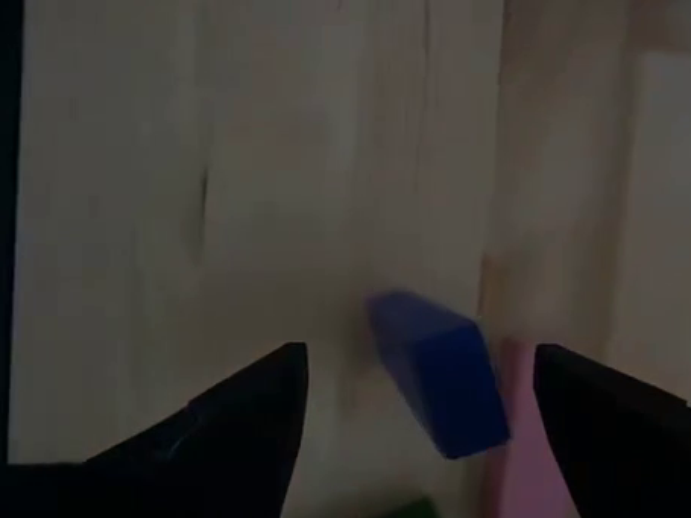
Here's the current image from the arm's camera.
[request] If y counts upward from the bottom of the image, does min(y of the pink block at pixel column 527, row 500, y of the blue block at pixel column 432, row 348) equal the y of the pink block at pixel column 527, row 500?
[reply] Yes.
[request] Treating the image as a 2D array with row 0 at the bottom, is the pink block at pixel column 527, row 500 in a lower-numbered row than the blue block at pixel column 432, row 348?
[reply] Yes.
